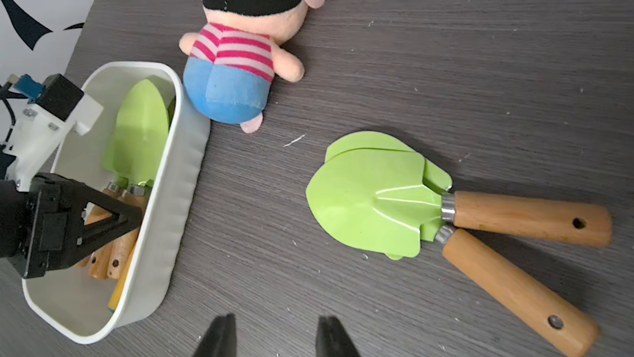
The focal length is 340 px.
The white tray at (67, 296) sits 35.0 centimeters from the gripper's fingertips.
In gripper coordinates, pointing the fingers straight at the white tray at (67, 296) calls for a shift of 22.1 centimeters to the left and 20.3 centimeters down.
